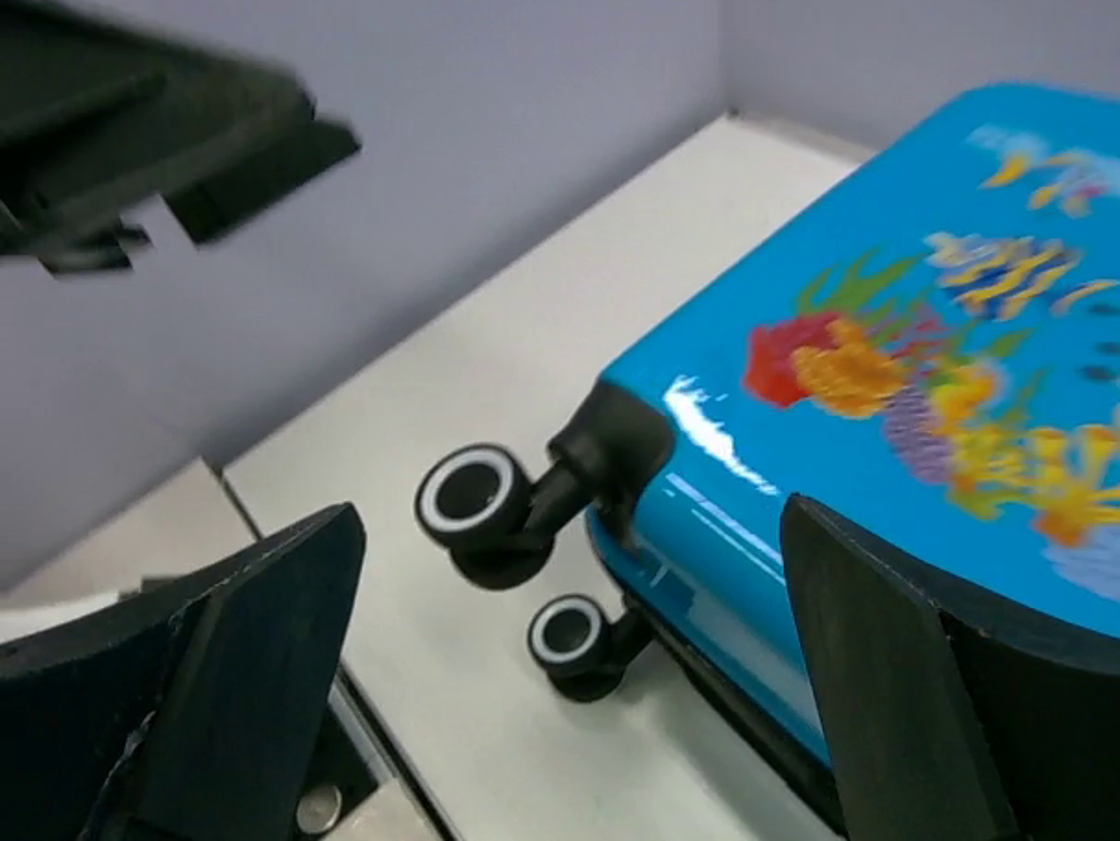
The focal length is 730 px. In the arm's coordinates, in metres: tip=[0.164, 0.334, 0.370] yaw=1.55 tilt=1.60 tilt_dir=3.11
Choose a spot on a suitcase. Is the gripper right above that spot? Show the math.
Suitcase: at (961, 398)
Going straight down, the gripper lands at: (660, 735)
Gap right in the image ≈ 0.138 m
Gap up in the image ≈ 0.125 m
Image right, in the arm's axes = (cos(yaw), sin(yaw)) = (cos(1.55), sin(1.55)) = (0.021, 1.000)
Image up, in the arm's axes = (-sin(yaw), cos(yaw)) = (-1.000, 0.021)
Move = gap right · image right + gap up · image up = 0.138 · (0.021, 1.000) + 0.125 · (-1.000, 0.021) = (-0.122, 0.141) m
New position = tip + move = (0.164, 0.334) + (-0.122, 0.141) = (0.042, 0.475) m
Length of the move = √((-0.122)² + 0.141²) = 0.186 m
Lined up (within 0.02 m)? 0.186 ≥ 0.02, so no
